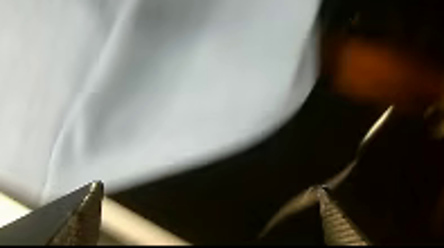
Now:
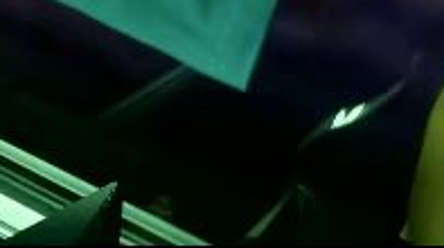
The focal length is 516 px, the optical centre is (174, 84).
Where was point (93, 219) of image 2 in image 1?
on the gripper
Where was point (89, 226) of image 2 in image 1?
on the gripper
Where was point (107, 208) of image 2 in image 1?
on the gripper
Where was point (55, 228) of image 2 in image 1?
on the gripper
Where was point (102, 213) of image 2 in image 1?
on the gripper
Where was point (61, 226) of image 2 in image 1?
on the gripper
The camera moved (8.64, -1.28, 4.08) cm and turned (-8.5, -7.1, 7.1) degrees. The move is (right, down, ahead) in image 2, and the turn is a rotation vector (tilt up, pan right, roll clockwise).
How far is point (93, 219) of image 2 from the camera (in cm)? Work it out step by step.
In image 1: it moves with the camera, so can't triangulate
Estimated depth ≈ 16.0 cm
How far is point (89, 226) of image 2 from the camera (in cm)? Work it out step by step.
In image 1: it moves with the camera, so can't triangulate
Estimated depth ≈ 15.5 cm
